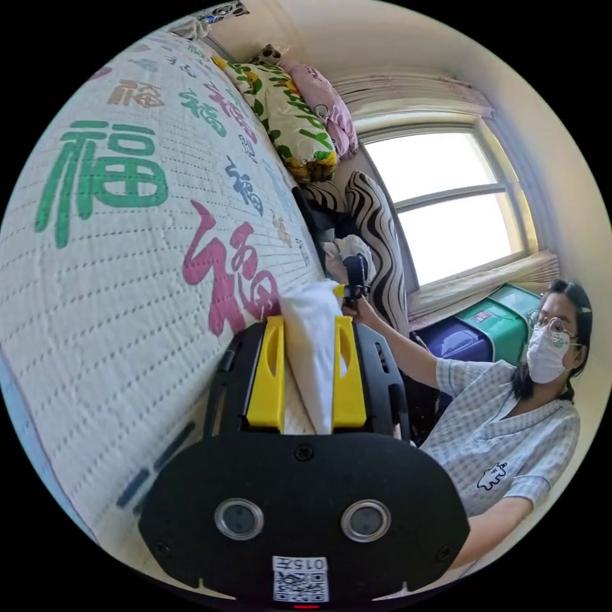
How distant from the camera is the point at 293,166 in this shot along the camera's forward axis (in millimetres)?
645

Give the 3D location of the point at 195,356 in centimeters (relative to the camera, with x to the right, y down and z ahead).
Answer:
(-5.4, 2.1, 7.4)

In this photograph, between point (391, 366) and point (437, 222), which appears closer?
point (391, 366)

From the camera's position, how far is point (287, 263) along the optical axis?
23.9 centimetres

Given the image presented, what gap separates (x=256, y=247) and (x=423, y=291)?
1.27 meters

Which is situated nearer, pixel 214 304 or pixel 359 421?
pixel 359 421

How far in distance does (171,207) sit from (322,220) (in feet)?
1.95

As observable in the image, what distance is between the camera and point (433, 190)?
106.0 cm

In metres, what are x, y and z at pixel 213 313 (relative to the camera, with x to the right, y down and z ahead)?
(-0.054, 0.001, 0.093)

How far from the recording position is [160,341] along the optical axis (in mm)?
59

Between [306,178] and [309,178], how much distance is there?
2.9 cm

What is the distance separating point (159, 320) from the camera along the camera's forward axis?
0.06m

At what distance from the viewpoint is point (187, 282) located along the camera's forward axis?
80mm

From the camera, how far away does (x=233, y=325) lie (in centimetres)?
10.6

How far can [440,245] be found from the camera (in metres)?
1.17

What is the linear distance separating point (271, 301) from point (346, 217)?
71.9 cm

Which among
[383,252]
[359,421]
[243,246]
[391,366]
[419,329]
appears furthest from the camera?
[419,329]

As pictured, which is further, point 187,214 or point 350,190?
point 350,190

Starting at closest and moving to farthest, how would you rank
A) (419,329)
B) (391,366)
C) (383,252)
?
(391,366) → (383,252) → (419,329)

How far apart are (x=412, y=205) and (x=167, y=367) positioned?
1.63 meters

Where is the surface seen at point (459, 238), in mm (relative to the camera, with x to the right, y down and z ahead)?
(1273, -629, 1121)

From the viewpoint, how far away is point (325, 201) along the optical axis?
80.3 cm

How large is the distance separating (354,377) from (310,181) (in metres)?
1.07
